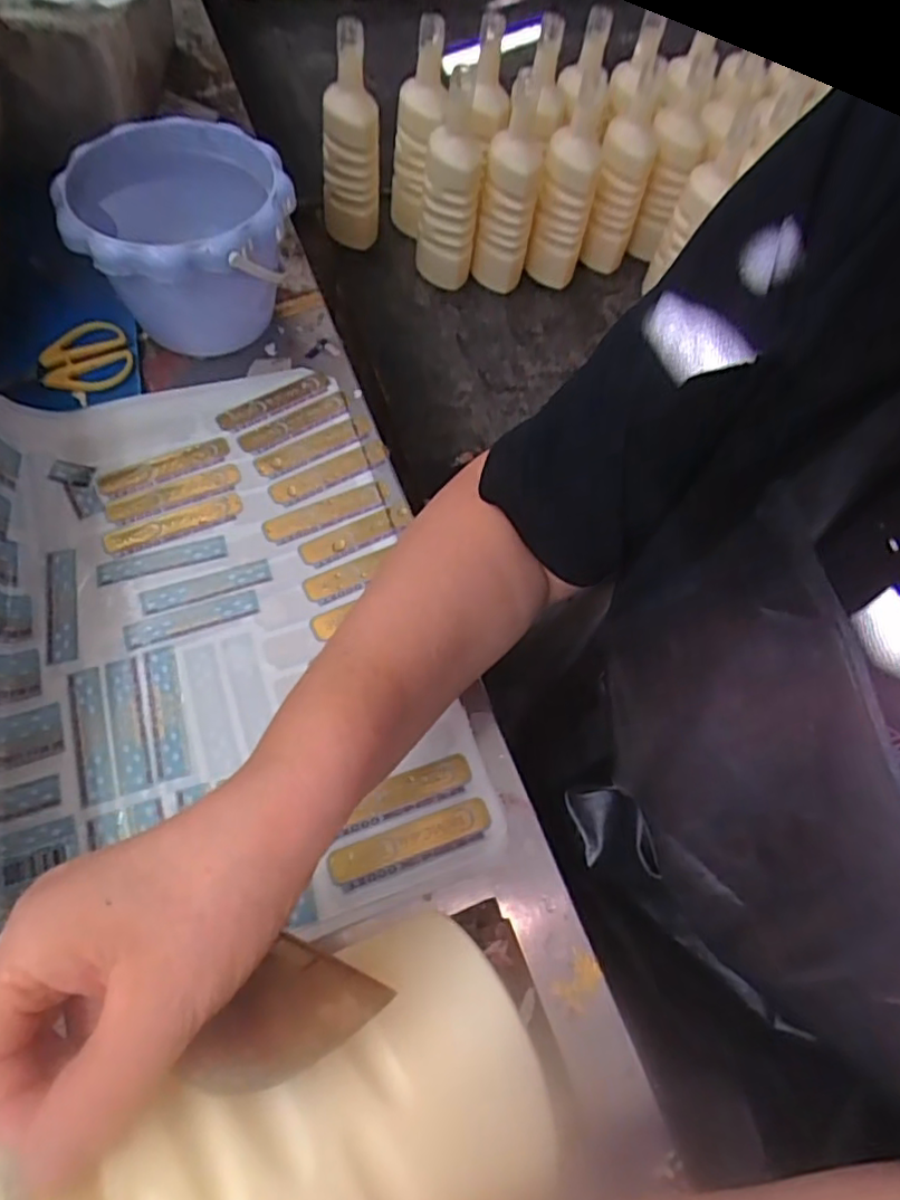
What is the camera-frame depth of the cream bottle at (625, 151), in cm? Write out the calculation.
Edges: (646, 63), (604, 274)
Real span parallel to the image plane ≈ 28.7 cm
Span in the image = √((646 − 604)² + (274 − 63)²) = 215 px
Focal length ≈ 680 px
Distance from the camera = focal length × real span / span in the image = 680 × 28.7 / 215 = 90.8 cm
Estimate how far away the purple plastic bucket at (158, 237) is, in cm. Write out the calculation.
Edges: (51, 200), (295, 200)
Real span parallel to the image plane ≈ 17.8 cm
Span in the image = 295 − 51 = 244 px
Distance from the camera = focal length × real span / span in the image = 680 × 17.8 / 244 = 49.6 cm
